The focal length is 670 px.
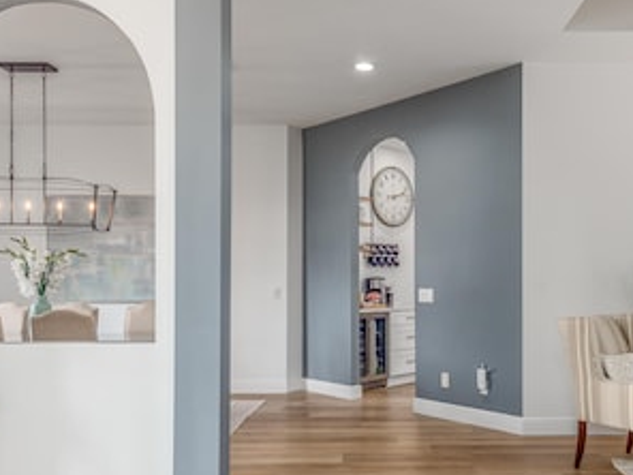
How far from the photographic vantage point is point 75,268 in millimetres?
7277

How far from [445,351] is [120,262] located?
3.68 metres

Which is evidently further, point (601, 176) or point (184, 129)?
point (601, 176)

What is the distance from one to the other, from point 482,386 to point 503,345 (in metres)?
0.39

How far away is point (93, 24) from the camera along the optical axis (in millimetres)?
4763

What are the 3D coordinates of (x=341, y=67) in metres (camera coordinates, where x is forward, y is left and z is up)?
(5.09, -0.20, 1.26)

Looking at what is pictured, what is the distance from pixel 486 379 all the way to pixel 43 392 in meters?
3.20

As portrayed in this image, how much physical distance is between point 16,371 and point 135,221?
13.9 ft

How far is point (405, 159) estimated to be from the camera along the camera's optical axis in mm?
7949

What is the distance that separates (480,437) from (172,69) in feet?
10.7

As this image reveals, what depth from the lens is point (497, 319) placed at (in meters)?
4.99

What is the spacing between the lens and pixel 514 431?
4.77 m

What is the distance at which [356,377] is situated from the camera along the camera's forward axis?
648 centimetres

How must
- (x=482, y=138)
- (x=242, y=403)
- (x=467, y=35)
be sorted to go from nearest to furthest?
(x=467, y=35)
(x=482, y=138)
(x=242, y=403)

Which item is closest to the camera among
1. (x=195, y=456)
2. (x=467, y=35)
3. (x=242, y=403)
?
(x=195, y=456)

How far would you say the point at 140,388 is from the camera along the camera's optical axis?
10.3 feet

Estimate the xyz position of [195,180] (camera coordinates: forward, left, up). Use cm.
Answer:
(307, 52, 24)

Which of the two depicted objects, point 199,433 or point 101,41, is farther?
point 101,41

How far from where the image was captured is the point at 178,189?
3081 millimetres

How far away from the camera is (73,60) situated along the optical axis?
553 cm

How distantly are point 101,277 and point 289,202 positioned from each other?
2159mm

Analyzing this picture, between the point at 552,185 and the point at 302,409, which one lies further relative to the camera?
the point at 302,409

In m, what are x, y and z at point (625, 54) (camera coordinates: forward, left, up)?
(4.66, -2.21, 1.30)
